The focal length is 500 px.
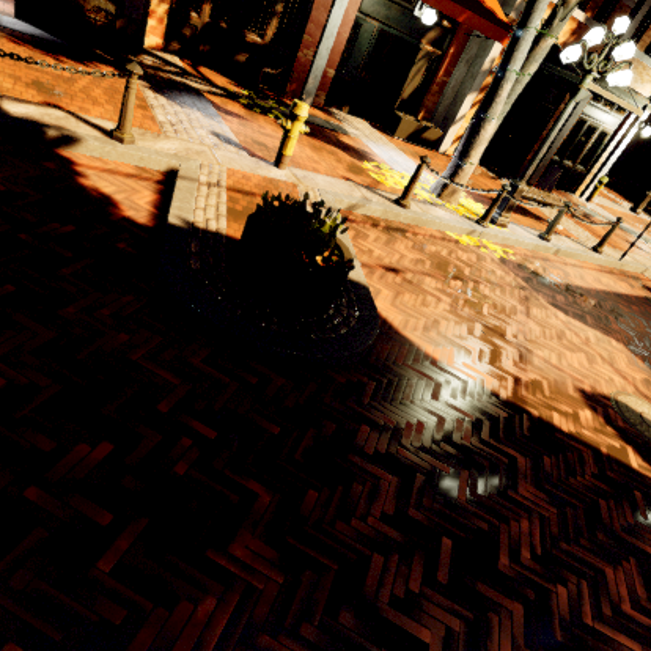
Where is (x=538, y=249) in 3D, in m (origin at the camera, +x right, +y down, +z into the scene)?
(4.33, -1.52, 10.45)

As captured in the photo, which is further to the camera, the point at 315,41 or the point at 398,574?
the point at 315,41

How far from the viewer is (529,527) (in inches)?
146

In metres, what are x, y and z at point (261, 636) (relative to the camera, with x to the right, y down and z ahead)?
(-0.31, 1.51, 2.34)

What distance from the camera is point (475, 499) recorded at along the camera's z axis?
3.73 m

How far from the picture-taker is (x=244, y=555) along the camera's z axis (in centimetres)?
264

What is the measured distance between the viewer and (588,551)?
12.4 ft

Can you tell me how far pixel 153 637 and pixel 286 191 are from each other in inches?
233

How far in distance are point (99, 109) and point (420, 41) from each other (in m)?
9.32

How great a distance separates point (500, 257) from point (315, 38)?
6.86 m

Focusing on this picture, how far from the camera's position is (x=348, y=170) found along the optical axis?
30.3 feet

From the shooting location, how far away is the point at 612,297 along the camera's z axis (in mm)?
9875

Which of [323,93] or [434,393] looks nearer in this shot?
[434,393]

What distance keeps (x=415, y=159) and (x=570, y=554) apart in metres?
10.4

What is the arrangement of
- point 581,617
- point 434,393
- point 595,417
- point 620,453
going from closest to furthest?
point 581,617
point 434,393
point 620,453
point 595,417

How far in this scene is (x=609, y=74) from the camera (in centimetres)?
916

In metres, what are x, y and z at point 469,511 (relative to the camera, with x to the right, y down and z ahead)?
(1.04, 1.36, 3.60)

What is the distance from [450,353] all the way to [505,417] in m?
0.93

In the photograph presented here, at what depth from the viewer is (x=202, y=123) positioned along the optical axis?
7.96 meters

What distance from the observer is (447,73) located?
13.8m

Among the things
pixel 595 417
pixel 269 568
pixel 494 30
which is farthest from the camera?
pixel 494 30

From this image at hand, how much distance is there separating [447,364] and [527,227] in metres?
7.21

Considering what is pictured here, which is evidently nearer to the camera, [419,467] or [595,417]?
[419,467]
